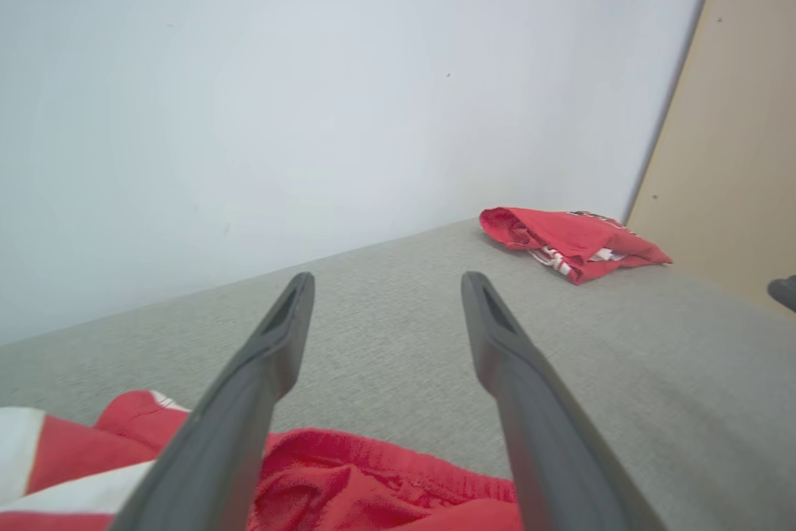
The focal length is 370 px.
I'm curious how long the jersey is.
8.2 inches
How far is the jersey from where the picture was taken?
16.9 inches
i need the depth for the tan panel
32.6 inches
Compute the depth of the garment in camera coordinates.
6.1 inches
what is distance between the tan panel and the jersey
34.2 inches
